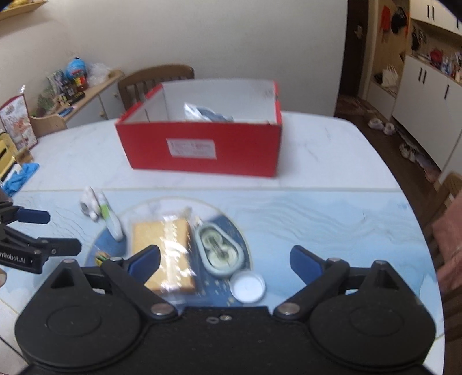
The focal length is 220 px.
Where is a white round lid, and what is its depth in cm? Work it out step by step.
Position in the image: (248, 286)
Edge pixels: (230, 292), (265, 282)
Size in the image = √((265 − 230)² + (292 − 282)²) = 36 px
True size ≈ 4.2 cm
Distance = focal length × true size ÷ size in the image = 220 × 4.2 ÷ 36 = 25.7 cm
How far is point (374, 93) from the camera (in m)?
2.12
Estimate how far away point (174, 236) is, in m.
0.27
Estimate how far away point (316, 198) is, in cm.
33.5
